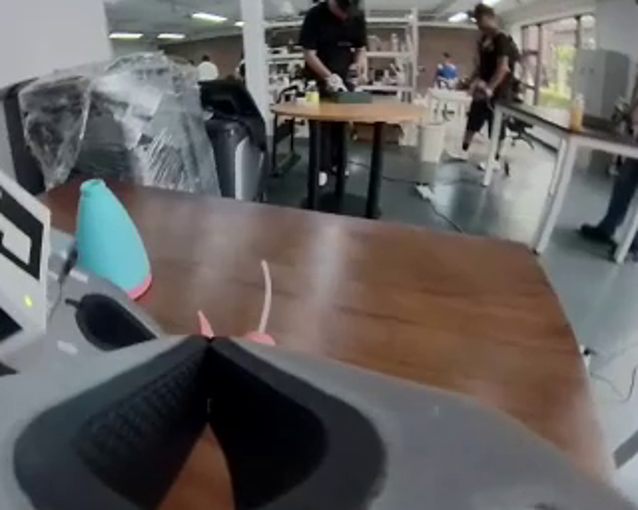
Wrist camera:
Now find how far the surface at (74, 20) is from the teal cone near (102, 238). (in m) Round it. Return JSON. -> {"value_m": 2.7}
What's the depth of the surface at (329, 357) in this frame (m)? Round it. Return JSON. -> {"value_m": 0.3}
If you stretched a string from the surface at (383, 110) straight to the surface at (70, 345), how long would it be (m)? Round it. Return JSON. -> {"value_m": 1.8}
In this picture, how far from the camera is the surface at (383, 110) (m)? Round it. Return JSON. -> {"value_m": 1.6}
